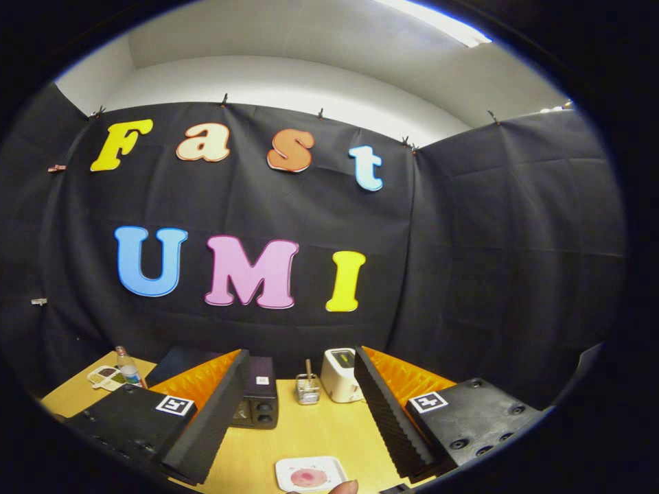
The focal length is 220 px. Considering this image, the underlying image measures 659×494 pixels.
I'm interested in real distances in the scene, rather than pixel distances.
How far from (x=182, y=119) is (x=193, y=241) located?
703 millimetres

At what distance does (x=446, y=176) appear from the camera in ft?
3.534

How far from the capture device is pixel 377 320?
107.3cm

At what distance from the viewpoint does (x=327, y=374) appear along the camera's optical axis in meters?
0.685

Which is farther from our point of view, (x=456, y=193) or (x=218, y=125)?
(x=456, y=193)

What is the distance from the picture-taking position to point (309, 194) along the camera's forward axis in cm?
95.8

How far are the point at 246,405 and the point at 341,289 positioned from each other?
700mm

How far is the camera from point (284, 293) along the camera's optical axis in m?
0.888

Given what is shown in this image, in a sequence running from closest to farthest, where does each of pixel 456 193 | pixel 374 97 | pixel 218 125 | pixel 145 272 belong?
pixel 145 272 < pixel 218 125 < pixel 456 193 < pixel 374 97

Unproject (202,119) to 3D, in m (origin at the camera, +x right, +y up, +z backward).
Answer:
(-0.565, 0.701, -0.767)

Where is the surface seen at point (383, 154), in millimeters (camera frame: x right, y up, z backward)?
(313, 592, -1144)

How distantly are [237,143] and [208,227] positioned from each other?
0.444 meters

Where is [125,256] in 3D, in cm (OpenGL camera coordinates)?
(-80.9, -3.2, -62.8)

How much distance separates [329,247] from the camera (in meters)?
0.982

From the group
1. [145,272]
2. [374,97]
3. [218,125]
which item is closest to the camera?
[145,272]

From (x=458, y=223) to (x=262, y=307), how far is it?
39.67 inches

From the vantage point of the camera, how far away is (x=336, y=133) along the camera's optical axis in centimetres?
103.5

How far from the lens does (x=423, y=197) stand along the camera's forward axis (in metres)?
1.192

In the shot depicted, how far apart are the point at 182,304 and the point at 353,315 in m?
0.759

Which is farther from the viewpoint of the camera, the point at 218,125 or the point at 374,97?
the point at 374,97

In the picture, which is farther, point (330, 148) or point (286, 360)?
point (330, 148)

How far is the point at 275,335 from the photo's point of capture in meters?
0.860

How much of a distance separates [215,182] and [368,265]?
80.0cm
